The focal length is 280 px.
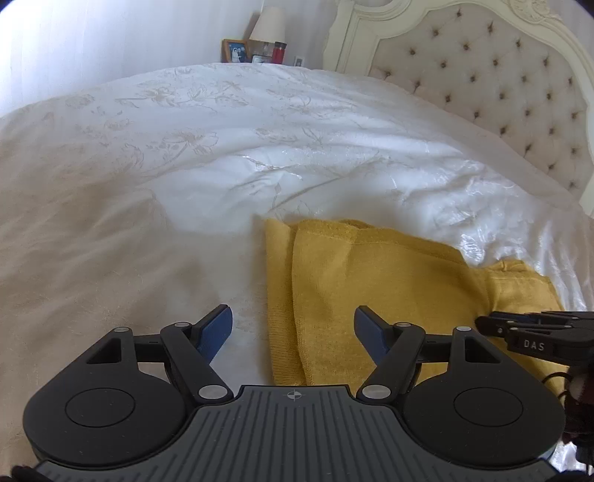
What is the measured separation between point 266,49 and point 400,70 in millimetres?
705

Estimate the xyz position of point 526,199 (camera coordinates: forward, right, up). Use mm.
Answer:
(506, 590, 120)

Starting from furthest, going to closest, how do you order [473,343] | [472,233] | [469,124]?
[469,124], [472,233], [473,343]

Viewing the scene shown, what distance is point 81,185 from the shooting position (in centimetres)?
20.6

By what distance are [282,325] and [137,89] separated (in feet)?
1.645

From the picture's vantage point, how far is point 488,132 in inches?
32.98

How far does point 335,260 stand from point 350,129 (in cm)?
34.4

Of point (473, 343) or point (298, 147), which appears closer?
point (473, 343)

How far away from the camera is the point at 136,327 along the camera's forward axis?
0.443 feet

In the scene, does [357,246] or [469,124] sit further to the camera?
[469,124]

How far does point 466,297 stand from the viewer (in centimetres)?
22.1

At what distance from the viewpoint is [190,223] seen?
21.0cm

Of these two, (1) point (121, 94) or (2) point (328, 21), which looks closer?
(1) point (121, 94)

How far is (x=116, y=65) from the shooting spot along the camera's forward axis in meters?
0.830

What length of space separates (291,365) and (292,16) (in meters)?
1.802

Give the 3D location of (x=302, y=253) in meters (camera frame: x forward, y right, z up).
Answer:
(0.207, 0.007, -0.004)

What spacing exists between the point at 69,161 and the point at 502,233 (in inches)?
24.86

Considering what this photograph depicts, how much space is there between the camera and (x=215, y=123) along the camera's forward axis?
35.3 cm

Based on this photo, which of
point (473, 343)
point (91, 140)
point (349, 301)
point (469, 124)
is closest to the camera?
point (473, 343)

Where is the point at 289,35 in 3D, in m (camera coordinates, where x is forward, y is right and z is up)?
(1.300, -0.027, 1.273)

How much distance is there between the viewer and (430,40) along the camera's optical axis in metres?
0.908

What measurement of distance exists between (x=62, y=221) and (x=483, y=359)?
285 mm

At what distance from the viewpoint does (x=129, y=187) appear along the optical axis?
219 mm
